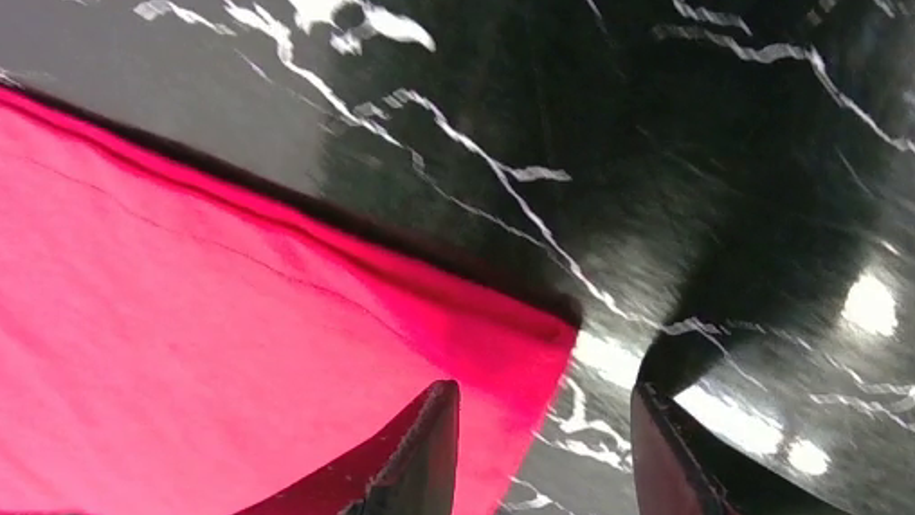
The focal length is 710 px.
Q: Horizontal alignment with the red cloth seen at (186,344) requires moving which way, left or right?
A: Left.
